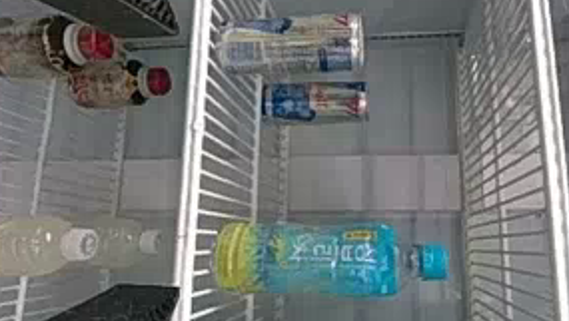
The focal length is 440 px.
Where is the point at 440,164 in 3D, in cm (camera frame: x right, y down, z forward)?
(23.8, 0.6, 63.8)

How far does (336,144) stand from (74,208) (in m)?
0.409

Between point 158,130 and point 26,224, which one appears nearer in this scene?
point 26,224

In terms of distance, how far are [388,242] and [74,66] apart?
0.390m

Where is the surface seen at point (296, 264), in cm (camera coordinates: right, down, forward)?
(1.2, 9.0, 37.6)

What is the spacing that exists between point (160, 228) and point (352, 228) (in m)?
0.426

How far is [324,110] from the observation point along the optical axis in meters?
0.528

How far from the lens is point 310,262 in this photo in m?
0.374

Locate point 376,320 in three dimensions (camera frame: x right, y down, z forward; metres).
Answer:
(0.140, 0.242, 0.644)

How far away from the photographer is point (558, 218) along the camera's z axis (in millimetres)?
289

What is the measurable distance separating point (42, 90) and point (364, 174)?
17.79 inches

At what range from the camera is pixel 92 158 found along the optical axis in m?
0.741

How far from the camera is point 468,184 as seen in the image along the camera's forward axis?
605 millimetres

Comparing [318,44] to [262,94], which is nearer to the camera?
[318,44]

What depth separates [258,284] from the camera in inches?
15.20

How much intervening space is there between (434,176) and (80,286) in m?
0.562

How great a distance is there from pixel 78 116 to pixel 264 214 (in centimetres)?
33.7

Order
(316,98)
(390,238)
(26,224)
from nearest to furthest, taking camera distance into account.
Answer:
(390,238)
(26,224)
(316,98)

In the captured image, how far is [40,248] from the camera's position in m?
0.436

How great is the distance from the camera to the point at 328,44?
1.276 feet

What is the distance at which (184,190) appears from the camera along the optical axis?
1.185 ft

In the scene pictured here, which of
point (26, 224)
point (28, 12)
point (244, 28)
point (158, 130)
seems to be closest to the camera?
point (244, 28)

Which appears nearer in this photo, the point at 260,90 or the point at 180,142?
the point at 260,90
